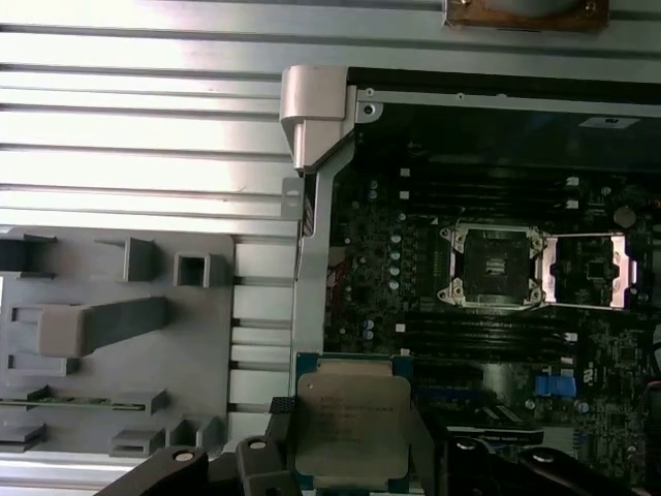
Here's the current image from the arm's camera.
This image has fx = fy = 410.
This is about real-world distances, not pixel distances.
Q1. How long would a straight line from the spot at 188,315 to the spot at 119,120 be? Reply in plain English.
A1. Straight-line distance, the spot at 188,315 to the spot at 119,120: 20.4 centimetres.

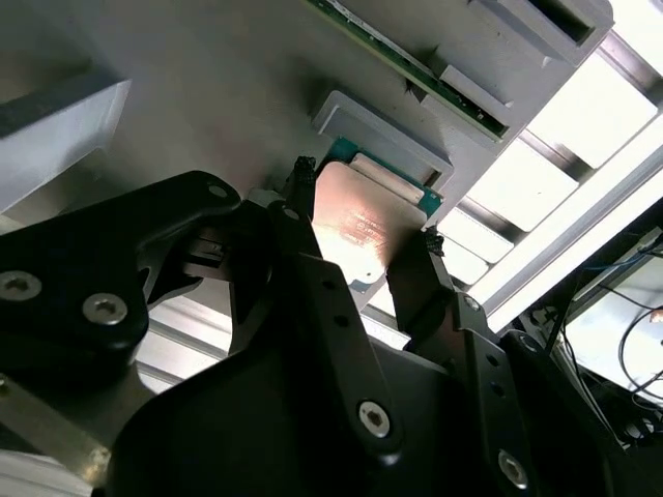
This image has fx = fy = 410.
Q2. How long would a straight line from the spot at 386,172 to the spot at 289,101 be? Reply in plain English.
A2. Straight-line distance, the spot at 386,172 to the spot at 289,101: 5.2 centimetres.

